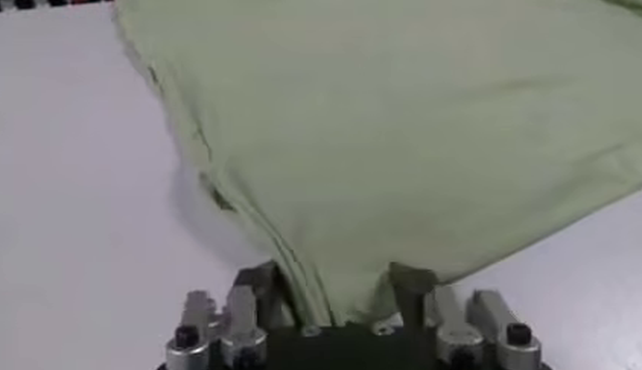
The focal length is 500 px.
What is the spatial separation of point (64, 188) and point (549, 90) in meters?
0.354

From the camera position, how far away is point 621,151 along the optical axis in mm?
328

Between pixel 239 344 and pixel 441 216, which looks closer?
pixel 239 344

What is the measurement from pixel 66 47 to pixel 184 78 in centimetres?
13.1

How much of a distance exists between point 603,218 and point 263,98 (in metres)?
0.229

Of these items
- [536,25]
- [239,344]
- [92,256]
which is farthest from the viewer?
[536,25]

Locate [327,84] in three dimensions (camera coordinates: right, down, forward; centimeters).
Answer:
(0.5, -7.8, 38.8)

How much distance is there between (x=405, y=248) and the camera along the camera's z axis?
249 mm

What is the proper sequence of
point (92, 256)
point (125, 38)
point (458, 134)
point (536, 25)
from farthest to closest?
point (536, 25) → point (125, 38) → point (458, 134) → point (92, 256)

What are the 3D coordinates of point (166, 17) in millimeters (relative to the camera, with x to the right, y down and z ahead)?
(-153, -166, 484)

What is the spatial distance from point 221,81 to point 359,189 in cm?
16.0

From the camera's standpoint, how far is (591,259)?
0.841ft

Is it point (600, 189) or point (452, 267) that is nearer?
point (452, 267)

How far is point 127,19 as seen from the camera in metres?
0.468

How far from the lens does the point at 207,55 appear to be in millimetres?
419

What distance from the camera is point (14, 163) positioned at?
0.966 ft

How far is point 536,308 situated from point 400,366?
98 millimetres

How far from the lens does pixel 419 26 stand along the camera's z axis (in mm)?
502

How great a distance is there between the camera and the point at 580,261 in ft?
0.836

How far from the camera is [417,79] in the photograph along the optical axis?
401 mm

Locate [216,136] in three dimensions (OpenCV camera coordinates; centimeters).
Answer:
(-6.7, -3.1, 32.0)

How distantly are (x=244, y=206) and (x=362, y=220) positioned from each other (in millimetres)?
63

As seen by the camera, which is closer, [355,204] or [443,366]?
[443,366]
